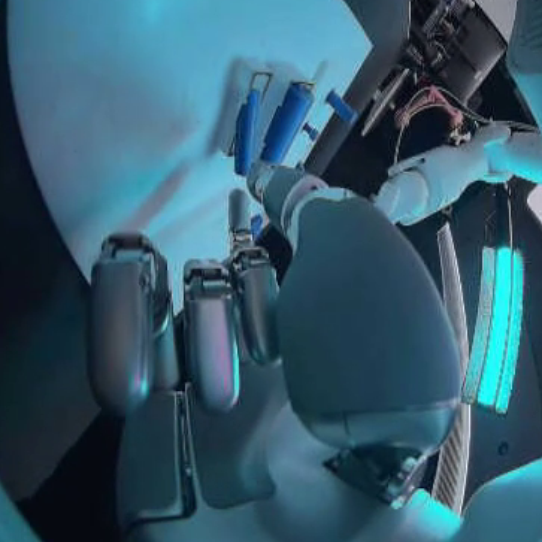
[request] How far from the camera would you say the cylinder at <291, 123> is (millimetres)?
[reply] 135 millimetres.
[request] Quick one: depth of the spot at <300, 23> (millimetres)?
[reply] Roughly 95 millimetres.
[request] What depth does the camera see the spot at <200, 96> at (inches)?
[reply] Around 3.6 inches.
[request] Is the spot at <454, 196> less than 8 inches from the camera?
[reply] no
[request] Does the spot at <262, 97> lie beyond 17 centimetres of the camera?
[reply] no
